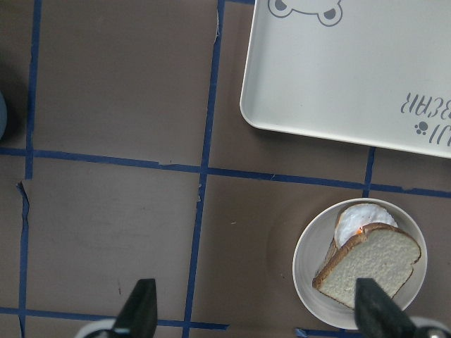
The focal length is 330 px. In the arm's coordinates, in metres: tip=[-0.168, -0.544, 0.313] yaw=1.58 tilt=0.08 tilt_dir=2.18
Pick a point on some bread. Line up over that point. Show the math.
Bread: pixel (381, 253)
Where the gripper would land: (222, 196)
Offset right in the image ≈ 0.215 m
Offset up in the image ≈ -0.082 m
Image right, in the arm's axes = (cos(yaw), sin(yaw)) = (cos(1.58), sin(1.58)) = (-0.009, 1.000)
Image up, in the arm's axes = (-sin(yaw), cos(yaw)) = (-1.000, -0.009)
Move = offset right · image right + offset up · image up = 0.215 · (-0.009, 1.000) + (-0.082) · (-1.000, -0.009) = (0.080, 0.216) m
Goal = tip + move = (-0.168, -0.544) + (0.080, 0.216) = (-0.088, -0.328) m
Length of the move = √(0.080² + 0.216²) = 0.230 m
Lined up before moving (within 0.02 m)? 0.230 ≥ 0.02, so no
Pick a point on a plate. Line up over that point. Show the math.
Plate: pixel (312, 246)
Where the gripper would land: (222, 196)
Offset right in the image ≈ 0.131 m
Offset up in the image ≈ -0.080 m
Image right, in the arm's axes = (cos(yaw), sin(yaw)) = (cos(1.58), sin(1.58)) = (-0.009, 1.000)
Image up, in the arm's axes = (-sin(yaw), cos(yaw)) = (-1.000, -0.009)
Move = offset right · image right + offset up · image up = 0.131 · (-0.009, 1.000) + (-0.080) · (-1.000, -0.009) = (0.079, 0.132) m
Goal = tip + move = (-0.168, -0.544) + (0.079, 0.132) = (-0.089, -0.412) m
Length of the move = √(0.079² + 0.132²) = 0.154 m
Lined up before moving (within 0.02 m)? 0.154 ≥ 0.02, so no
